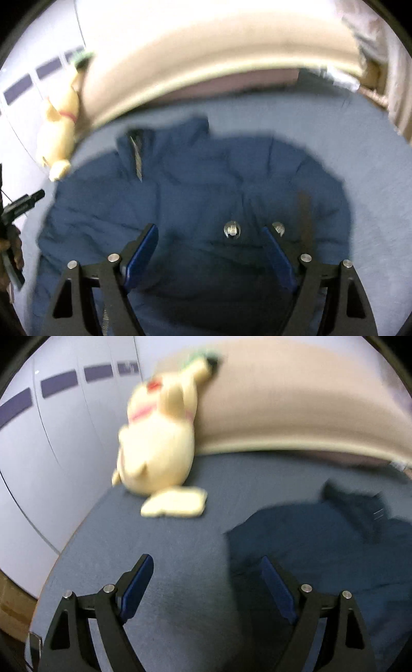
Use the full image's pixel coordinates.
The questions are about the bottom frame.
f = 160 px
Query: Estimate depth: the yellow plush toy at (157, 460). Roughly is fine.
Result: 27 centimeters.
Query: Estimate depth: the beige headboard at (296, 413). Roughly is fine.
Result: 30 centimeters.
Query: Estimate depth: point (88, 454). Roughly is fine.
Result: 82 centimeters.
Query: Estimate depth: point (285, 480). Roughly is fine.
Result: 32 centimeters.
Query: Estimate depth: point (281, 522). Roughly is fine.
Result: 21 centimeters.
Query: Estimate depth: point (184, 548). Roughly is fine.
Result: 23 centimeters.
